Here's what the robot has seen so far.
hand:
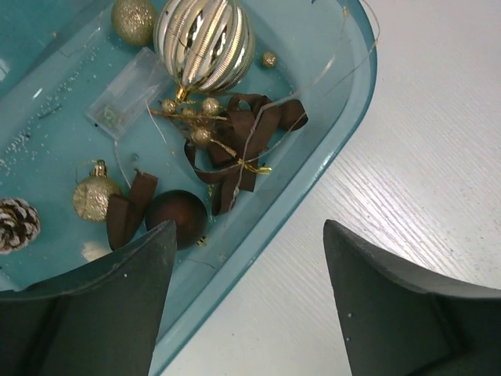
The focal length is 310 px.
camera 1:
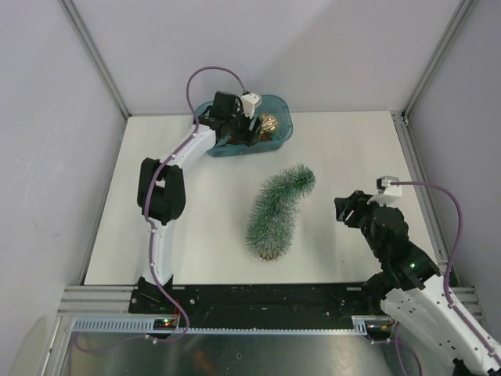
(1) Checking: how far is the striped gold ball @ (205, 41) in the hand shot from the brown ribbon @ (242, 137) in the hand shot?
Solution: 7.2 cm
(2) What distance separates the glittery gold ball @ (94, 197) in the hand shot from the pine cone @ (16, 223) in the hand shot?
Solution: 5.9 cm
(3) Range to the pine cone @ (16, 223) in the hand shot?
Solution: 22.9 cm
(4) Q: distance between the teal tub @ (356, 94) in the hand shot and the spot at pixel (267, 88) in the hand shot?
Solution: 9.7 cm
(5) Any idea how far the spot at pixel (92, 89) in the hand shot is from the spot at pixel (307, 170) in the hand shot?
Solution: 20.7 cm
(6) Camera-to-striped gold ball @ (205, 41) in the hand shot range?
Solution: 20.9 cm
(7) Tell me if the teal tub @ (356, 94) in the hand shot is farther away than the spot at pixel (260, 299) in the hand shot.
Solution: No
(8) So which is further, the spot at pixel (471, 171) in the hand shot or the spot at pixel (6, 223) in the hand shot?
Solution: The spot at pixel (471, 171) in the hand shot
